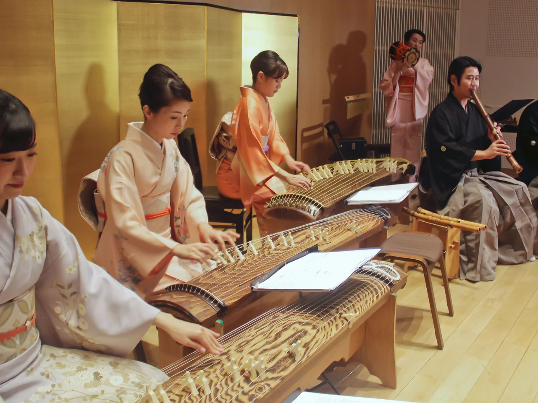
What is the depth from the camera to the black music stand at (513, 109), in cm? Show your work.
Edges: (494, 121), (528, 98)
True span across the view ≈ 36.5 cm
Span in the image = √((528 - 494)² + (121 - 98)²) = 41 px
Focal length ≈ 540 px
Depth = focal length × true span / span in the image = 540 × 36.5 / 41 = 480.7 cm
